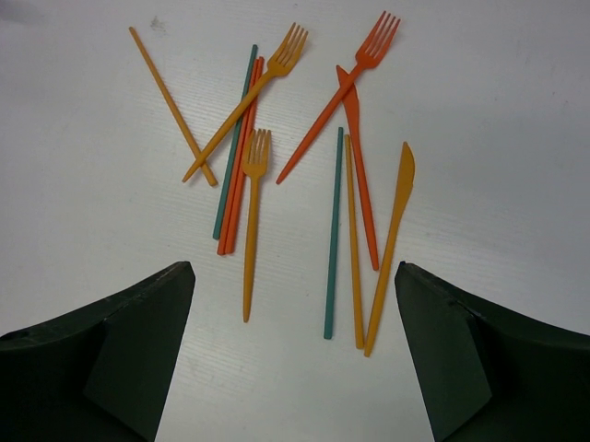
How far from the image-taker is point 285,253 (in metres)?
0.33

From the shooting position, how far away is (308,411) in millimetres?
315

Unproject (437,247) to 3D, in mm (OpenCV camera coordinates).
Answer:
(124, 24, 308)

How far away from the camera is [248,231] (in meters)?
0.33

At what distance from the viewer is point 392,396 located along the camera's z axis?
30.5cm

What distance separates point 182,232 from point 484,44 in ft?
1.04

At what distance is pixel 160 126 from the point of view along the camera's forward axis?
0.35 m

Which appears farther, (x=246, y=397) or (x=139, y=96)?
(x=139, y=96)

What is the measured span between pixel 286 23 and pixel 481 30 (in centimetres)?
17.5

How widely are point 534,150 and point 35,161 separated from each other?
47.4 centimetres

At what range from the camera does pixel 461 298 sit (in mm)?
99

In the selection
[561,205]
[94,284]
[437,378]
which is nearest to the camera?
[437,378]

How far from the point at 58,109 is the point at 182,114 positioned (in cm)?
13.7

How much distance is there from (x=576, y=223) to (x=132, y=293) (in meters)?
0.34

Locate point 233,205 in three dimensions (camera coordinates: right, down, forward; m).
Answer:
(-0.053, -0.013, 0.332)

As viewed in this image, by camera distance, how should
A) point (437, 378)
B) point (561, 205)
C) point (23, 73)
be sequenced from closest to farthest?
1. point (437, 378)
2. point (561, 205)
3. point (23, 73)

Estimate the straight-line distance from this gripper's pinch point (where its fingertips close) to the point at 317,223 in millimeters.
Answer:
178

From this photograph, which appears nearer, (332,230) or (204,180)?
(332,230)

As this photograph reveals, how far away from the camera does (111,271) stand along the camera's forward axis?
35.1 centimetres

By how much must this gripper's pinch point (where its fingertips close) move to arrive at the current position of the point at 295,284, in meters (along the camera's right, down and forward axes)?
(0.003, 0.038, 0.175)

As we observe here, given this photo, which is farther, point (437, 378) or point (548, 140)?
point (548, 140)

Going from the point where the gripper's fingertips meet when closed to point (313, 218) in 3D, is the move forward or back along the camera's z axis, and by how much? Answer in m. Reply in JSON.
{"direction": "forward", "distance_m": 0.176}

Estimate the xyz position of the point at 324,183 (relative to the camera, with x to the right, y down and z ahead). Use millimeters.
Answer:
(29, -32, 326)

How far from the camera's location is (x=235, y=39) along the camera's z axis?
0.35 m

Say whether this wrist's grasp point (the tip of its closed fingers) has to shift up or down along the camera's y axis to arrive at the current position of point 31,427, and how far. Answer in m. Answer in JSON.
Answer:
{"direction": "down", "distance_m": 0.016}

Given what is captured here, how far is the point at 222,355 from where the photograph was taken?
1.081 ft

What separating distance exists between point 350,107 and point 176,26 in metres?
0.19
